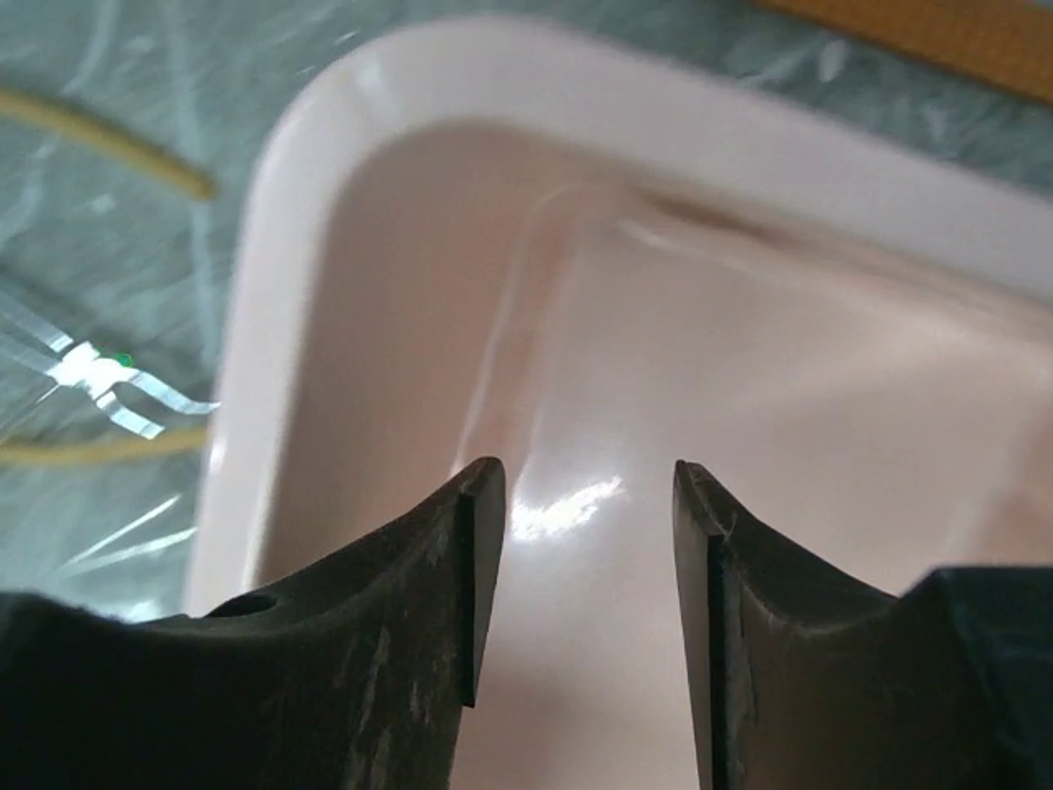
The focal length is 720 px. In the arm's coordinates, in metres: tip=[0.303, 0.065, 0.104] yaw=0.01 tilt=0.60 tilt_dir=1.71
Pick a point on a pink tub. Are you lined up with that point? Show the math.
Pink tub: pixel (826, 165)
Going straight down, the gripper lands at: (623, 373)
Gap right in the image: about 0.035 m
Gap up in the image: about 0.061 m
Image right, in the arm's axes = (cos(yaw), sin(yaw)) = (cos(0.01), sin(0.01)) = (1.000, 0.010)
Image up, in the arm's axes = (-sin(yaw), cos(yaw)) = (-0.010, 1.000)
Move = gap right * image right + gap up * image up = 0.035 * (1.000, 0.010) + 0.061 * (-0.010, 1.000) = (0.034, 0.061) m
Target = tip + move = (0.303, 0.065) + (0.034, 0.061) = (0.337, 0.126) m
Length of the move = sqrt(0.034^2 + 0.061^2) = 0.070 m
Lined up (within 0.02 m)? 0.070 >= 0.02, so no
